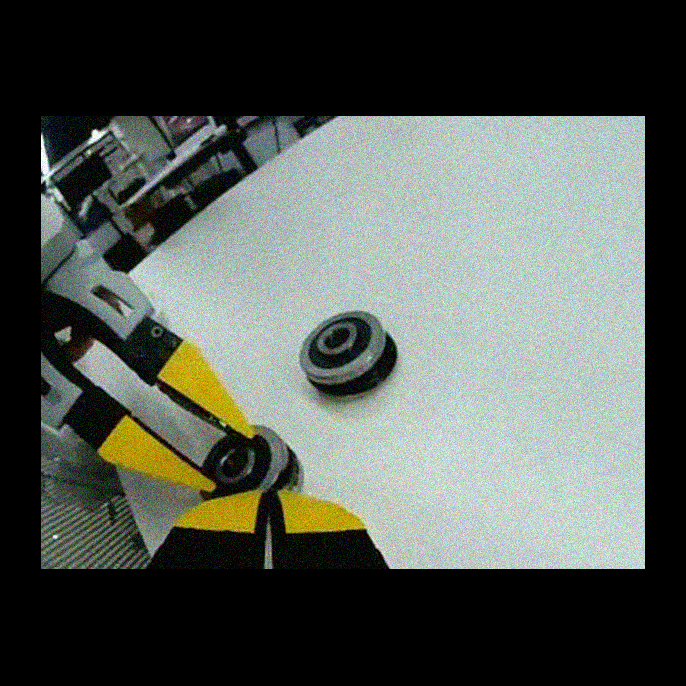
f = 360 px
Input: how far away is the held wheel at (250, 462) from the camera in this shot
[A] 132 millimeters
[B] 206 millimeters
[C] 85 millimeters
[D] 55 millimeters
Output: [A] 132 millimeters
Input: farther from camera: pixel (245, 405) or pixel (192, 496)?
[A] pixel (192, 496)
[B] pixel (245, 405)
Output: [B] pixel (245, 405)
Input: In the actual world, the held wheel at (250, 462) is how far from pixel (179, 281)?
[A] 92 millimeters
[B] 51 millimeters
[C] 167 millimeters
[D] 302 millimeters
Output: [D] 302 millimeters
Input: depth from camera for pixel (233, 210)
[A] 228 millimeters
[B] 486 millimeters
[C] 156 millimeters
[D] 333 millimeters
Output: [B] 486 millimeters
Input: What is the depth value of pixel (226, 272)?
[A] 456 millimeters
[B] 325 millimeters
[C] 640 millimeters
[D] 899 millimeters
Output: [B] 325 millimeters
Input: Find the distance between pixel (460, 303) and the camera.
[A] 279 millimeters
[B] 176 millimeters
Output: [B] 176 millimeters
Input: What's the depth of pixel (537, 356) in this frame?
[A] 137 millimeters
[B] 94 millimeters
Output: [A] 137 millimeters
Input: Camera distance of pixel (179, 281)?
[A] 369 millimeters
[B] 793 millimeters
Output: [A] 369 millimeters
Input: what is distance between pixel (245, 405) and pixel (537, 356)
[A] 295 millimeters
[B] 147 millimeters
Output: [B] 147 millimeters
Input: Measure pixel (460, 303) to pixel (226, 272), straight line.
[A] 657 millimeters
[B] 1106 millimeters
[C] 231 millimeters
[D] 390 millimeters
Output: [C] 231 millimeters
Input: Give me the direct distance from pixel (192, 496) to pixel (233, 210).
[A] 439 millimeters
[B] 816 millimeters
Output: [A] 439 millimeters
